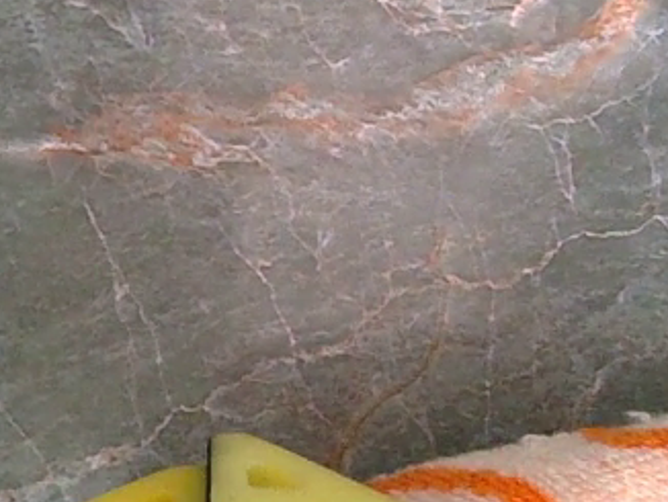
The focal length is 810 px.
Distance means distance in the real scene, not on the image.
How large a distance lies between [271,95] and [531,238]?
0.160 ft

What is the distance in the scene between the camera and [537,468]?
12.0 centimetres

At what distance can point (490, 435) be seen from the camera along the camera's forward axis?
0.466 feet

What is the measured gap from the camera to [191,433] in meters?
0.12

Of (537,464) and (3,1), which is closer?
(3,1)

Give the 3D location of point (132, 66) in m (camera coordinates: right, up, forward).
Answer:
(-0.028, 0.025, 0.107)

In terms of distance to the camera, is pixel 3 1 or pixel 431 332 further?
pixel 431 332

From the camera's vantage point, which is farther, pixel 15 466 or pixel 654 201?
pixel 654 201

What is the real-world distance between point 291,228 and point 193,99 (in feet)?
0.08

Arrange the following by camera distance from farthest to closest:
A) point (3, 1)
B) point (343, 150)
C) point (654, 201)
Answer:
point (654, 201) → point (343, 150) → point (3, 1)

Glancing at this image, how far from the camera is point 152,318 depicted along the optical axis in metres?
0.12

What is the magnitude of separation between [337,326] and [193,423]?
1.04 inches

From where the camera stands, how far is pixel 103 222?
0.11 meters

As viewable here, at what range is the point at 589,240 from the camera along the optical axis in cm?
13.9

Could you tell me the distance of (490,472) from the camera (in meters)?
0.12

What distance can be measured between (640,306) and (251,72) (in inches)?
3.06

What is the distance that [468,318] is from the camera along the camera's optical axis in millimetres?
135

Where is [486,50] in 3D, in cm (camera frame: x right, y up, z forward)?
(2.3, 3.0, 12.4)

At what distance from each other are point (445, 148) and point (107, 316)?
57 mm

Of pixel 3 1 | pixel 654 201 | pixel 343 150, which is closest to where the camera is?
pixel 3 1

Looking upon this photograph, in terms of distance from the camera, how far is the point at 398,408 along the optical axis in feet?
0.44

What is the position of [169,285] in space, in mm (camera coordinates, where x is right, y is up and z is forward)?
(-24, -5, 117)

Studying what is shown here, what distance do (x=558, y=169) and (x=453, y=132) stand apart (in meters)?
0.02
